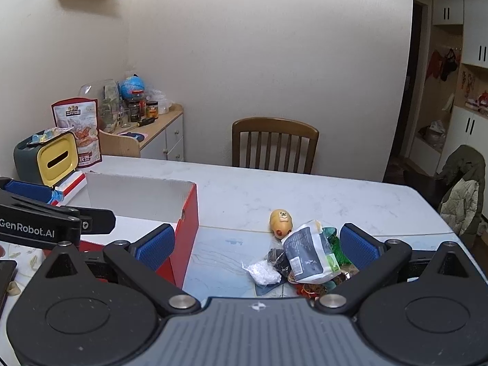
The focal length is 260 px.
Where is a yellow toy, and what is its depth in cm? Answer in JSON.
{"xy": [280, 220], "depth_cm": 52.0}
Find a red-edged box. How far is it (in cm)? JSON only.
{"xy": [143, 204], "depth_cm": 52.2}
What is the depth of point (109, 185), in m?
0.503
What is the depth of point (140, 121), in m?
1.062
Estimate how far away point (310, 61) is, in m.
1.269
